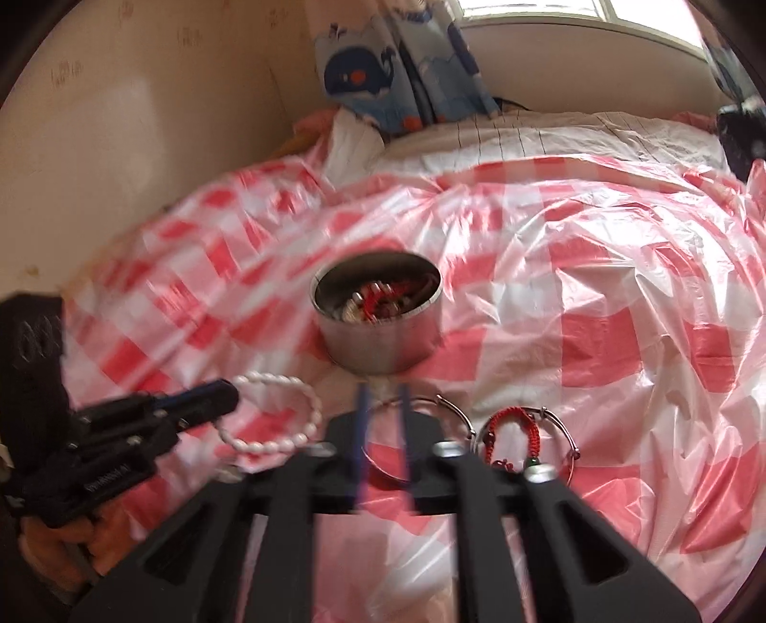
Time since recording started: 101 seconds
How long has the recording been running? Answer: 101 seconds
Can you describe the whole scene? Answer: Several bracelets lie on a shiny red and white checked sheet, next to a round container with more small items inside. Black gripper parts show in the foreground, and another gripper reaches in from the left. Behind are a window and a blue and white curtain with a whale on it.
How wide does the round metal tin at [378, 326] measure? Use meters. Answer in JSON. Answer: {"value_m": 0.086}
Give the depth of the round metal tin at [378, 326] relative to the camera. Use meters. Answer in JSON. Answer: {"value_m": 0.181}
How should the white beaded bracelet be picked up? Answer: Gently, without pulling on its string
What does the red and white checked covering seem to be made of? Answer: Thin, shiny plastic
